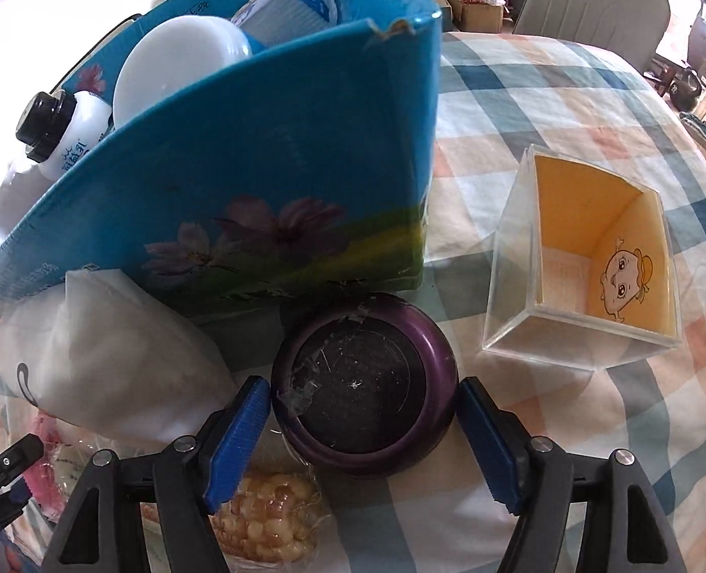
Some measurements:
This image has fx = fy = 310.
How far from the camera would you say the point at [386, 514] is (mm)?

~107 mm

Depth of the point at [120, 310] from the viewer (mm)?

~69 mm

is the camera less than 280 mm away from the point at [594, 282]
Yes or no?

yes

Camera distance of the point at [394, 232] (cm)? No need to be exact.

~9 cm

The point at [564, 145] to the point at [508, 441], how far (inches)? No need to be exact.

~7 in

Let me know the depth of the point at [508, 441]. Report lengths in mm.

~70 mm

